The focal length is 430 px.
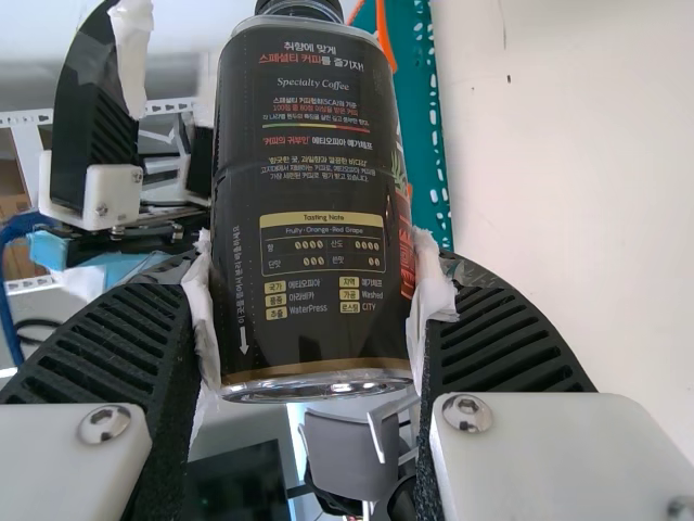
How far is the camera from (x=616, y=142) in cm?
28.1

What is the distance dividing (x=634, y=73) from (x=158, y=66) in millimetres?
1006

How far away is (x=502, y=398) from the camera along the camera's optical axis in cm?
6.4

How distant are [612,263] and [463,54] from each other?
0.25m

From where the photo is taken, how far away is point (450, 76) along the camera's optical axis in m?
0.46

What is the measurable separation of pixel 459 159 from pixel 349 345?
0.43 meters

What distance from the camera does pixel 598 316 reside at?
326mm

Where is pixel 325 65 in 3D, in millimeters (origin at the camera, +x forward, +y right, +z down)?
(110, -6, -50)

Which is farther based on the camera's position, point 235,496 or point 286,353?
point 235,496

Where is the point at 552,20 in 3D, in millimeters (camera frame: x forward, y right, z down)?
(310, 151, -177)

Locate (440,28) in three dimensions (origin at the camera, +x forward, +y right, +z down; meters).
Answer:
(0.459, 0.101, -0.251)

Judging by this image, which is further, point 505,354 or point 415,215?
point 415,215

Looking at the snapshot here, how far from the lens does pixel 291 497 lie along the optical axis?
2.82 meters

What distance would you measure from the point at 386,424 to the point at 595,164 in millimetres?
1656

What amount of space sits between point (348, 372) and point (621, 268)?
0.28 m

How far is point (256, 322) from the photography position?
9.4cm

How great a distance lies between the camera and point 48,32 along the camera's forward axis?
75.7 centimetres

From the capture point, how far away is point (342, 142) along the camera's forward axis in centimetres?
10.5

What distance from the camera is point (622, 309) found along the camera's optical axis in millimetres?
303

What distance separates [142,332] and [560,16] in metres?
0.35

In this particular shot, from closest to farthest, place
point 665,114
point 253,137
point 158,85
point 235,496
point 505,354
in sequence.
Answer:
point 505,354, point 253,137, point 665,114, point 158,85, point 235,496

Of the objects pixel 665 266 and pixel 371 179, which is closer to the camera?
pixel 371 179

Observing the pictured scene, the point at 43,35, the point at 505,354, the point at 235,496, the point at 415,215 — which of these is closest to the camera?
the point at 505,354
